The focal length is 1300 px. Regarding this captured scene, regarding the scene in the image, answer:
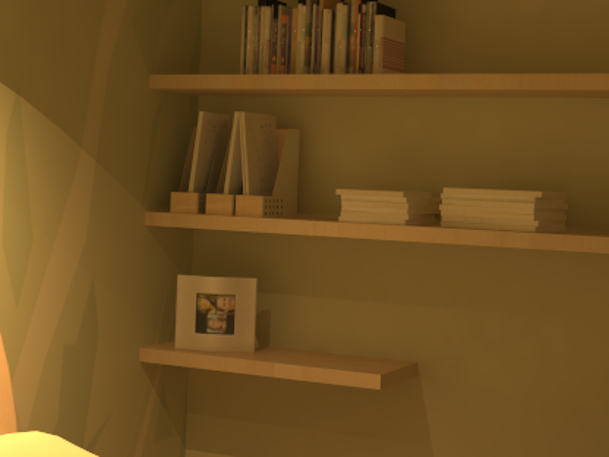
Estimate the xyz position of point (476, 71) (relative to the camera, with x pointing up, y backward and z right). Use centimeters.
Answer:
(44, -367, 48)

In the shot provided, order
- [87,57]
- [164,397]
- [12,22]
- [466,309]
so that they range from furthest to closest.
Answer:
[164,397], [466,309], [87,57], [12,22]

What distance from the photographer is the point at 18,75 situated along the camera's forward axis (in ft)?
10.4

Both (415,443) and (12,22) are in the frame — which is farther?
(415,443)

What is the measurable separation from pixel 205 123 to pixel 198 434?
0.99 metres

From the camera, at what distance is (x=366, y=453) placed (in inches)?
151

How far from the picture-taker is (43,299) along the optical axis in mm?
3333

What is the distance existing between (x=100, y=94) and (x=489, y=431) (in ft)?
4.70

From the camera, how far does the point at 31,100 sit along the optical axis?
3.24 meters

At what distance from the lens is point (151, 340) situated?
3852 millimetres

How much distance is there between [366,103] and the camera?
3.81 metres

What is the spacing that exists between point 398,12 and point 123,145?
34.7 inches

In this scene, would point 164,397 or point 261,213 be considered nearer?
point 261,213

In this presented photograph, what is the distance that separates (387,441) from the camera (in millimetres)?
3806

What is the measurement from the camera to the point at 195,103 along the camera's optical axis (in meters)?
4.02

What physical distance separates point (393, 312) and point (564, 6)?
3.22 ft

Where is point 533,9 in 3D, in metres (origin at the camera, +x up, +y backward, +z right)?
(0.60, -3.61, 0.63)

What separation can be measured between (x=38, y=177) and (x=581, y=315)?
1500 millimetres

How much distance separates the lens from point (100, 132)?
3.54 metres

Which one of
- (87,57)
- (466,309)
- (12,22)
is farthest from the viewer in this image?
(466,309)

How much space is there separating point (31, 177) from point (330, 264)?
3.31 ft

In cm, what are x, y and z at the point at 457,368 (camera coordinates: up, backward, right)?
(-40, -372, 43)
